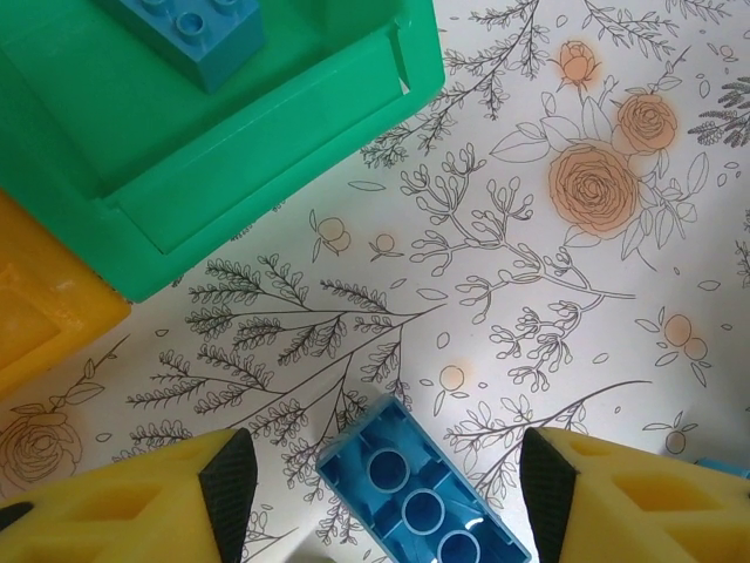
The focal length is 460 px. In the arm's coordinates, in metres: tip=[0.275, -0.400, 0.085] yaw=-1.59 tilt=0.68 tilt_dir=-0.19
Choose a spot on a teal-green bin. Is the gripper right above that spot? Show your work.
Teal-green bin: pixel (246, 163)
Spot straight below the gripper: (364, 426)
Offset right in the image: about -0.035 m
Offset up in the image: about 0.074 m
Image right, in the arm's axes = (cos(yaw), sin(yaw)) = (cos(-1.59), sin(-1.59)) = (-0.019, -1.000)
Image up, in the arm's axes = (-sin(yaw), cos(yaw)) = (1.000, -0.019)
Move = offset right * image right + offset up * image up = -0.035 * (-0.019, -1.000) + 0.074 * (1.000, -0.019) = (0.075, 0.034) m
Target = tip + move = (0.275, -0.400) + (0.075, 0.034) = (0.350, -0.366) m
Length of the move = sqrt(0.075^2 + 0.034^2) = 0.082 m
Lined up (within 0.02 m)? 0.082 >= 0.02, so no
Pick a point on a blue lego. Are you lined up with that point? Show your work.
Blue lego: pixel (422, 499)
Spot straight below the gripper: (364, 426)
Offset right in the image: about 0.017 m
Offset up in the image: about -0.022 m
Image right, in the arm's axes = (cos(yaw), sin(yaw)) = (cos(-1.59), sin(-1.59)) = (-0.019, -1.000)
Image up, in the arm's axes = (-sin(yaw), cos(yaw)) = (1.000, -0.019)
Move = offset right * image right + offset up * image up = 0.017 * (-0.019, -1.000) + (-0.022) * (1.000, -0.019) = (-0.022, -0.017) m
Target = tip + move = (0.275, -0.400) + (-0.022, -0.017) = (0.253, -0.417) m
Length of the move = sqrt((-0.022)^2 + (-0.017)^2) = 0.028 m
Lined up (within 0.02 m)? 0.028 >= 0.02, so no
